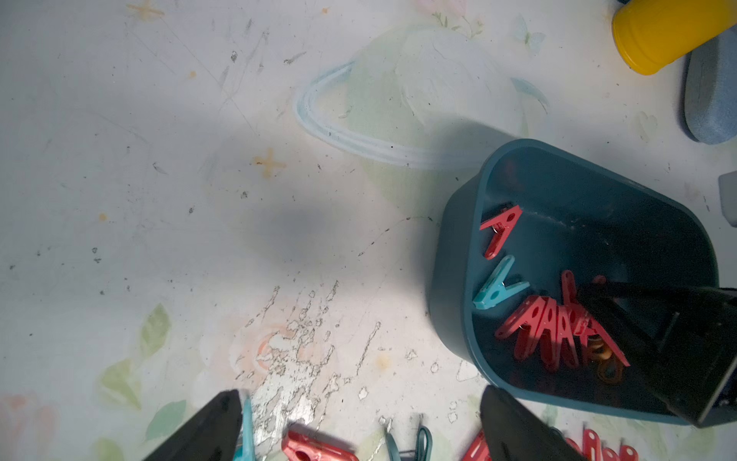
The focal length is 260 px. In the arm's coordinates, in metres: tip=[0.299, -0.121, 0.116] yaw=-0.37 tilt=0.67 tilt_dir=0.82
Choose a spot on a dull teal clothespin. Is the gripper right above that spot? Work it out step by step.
Dull teal clothespin: at (492, 293)
Where the gripper would land: (321, 335)
Offset right in the image ≈ 0.145 m
Offset up in the image ≈ 0.028 m
Image right, in the arm's axes = (cos(yaw), sin(yaw)) = (cos(-0.37), sin(-0.37)) = (0.932, -0.362)
Image up, in the arm's axes = (-sin(yaw), cos(yaw)) = (0.362, 0.932)
Move = offset right · image right + offset up · image up = 0.145 · (0.932, -0.362) + 0.028 · (0.362, 0.932) = (0.145, -0.026) m
New position = tip + move = (0.299, -0.121) + (0.145, -0.026) = (0.444, -0.147) m
Length of the move = √(0.145² + (-0.026)²) = 0.147 m
Lined up (within 0.02 m)? 0.147 ≥ 0.02, so no
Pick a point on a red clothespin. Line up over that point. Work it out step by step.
Red clothespin: at (503, 223)
Where the gripper would land: (321, 335)
Offset right in the image ≈ 0.157 m
Offset up in the image ≈ 0.087 m
Image right, in the arm's axes = (cos(yaw), sin(yaw)) = (cos(-0.37), sin(-0.37)) = (0.932, -0.362)
Image up, in the arm's axes = (-sin(yaw), cos(yaw)) = (0.362, 0.932)
Move = offset right · image right + offset up · image up = 0.157 · (0.932, -0.362) + 0.087 · (0.362, 0.932) = (0.178, 0.024) m
New position = tip + move = (0.299, -0.121) + (0.178, 0.024) = (0.477, -0.097) m
Length of the move = √(0.178² + 0.024²) = 0.180 m
Lined up to begin with (within 0.02 m)? 0.180 ≥ 0.02, so no
